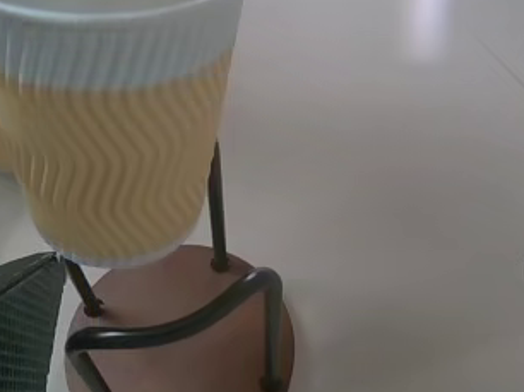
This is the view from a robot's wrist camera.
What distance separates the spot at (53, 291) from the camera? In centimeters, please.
9.8 cm
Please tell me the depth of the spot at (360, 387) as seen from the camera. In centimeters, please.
30.1 cm
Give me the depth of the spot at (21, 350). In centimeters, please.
8.3 cm
